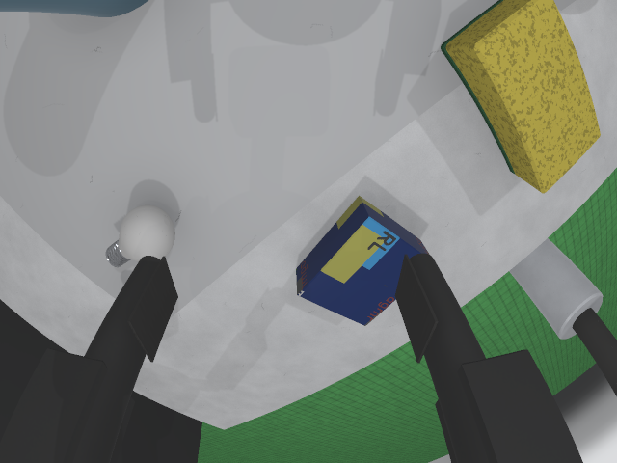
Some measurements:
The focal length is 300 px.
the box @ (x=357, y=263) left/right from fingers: right: 4.2 cm
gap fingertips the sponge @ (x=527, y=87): 16.0 cm
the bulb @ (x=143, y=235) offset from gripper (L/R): left: 8.8 cm
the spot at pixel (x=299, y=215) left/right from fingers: right: 0.5 cm
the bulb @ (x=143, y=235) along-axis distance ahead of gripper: 5.7 cm
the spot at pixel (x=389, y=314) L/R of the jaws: right
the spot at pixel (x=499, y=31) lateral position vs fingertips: right: 10.5 cm
